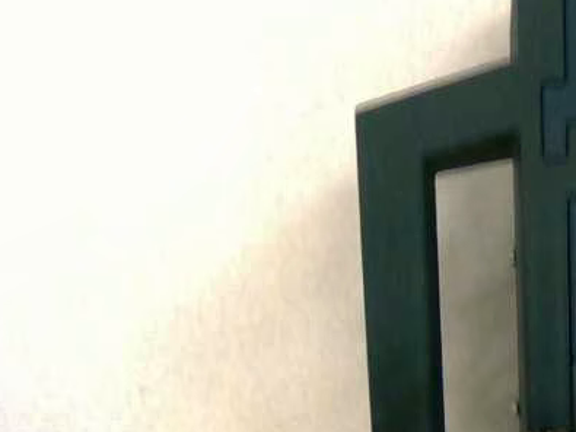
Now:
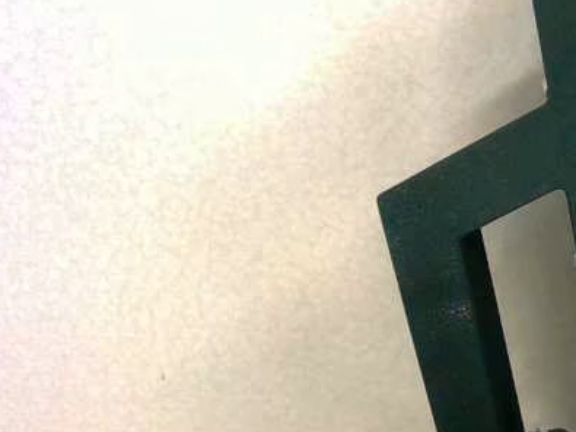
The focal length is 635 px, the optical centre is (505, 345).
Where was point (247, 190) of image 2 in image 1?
out of view
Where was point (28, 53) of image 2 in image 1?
out of view
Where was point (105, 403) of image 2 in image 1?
out of view
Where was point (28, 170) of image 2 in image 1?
out of view
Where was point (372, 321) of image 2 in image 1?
out of view
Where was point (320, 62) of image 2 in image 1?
[63, 381]
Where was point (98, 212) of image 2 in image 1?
out of view
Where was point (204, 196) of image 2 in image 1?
out of view
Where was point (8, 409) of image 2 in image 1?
out of view
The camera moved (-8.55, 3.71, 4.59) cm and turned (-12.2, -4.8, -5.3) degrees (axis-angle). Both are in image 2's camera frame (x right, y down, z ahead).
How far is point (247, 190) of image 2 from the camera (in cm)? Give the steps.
In image 1: out of view, so can't triangulate
Estimated depth ≈ 21.4 cm
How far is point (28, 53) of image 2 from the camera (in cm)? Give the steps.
In image 1: out of view, so can't triangulate
Estimated depth ≈ 20.6 cm
